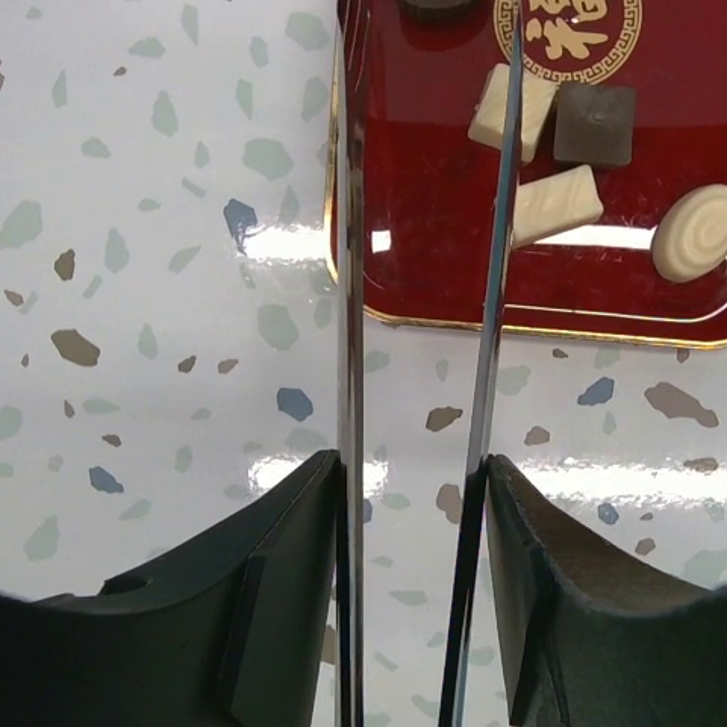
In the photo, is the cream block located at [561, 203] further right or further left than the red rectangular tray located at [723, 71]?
left

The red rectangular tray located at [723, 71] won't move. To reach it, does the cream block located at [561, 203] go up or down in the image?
up

